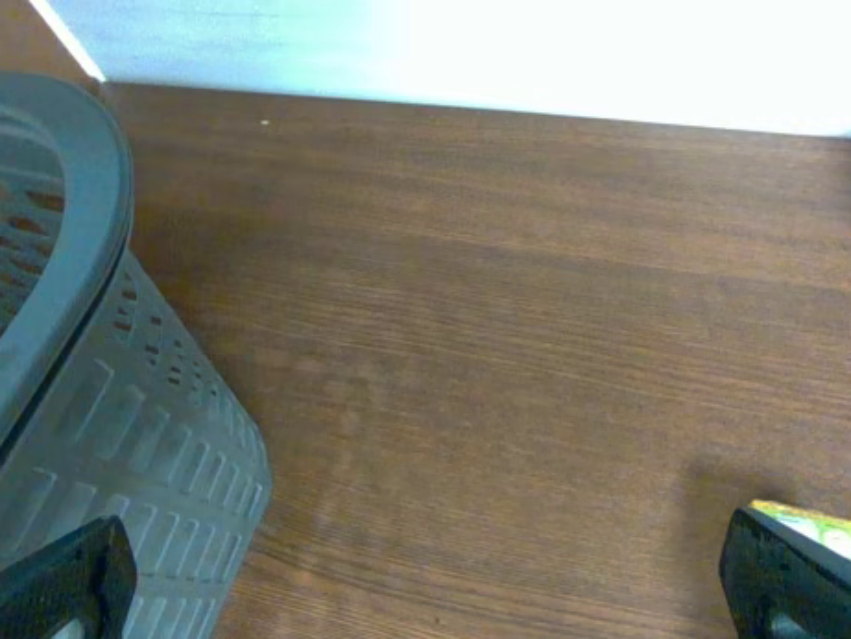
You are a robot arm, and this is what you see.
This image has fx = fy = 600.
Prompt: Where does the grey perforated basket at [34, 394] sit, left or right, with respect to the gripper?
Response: left

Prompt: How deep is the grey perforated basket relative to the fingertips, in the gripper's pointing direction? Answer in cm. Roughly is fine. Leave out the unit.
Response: 6

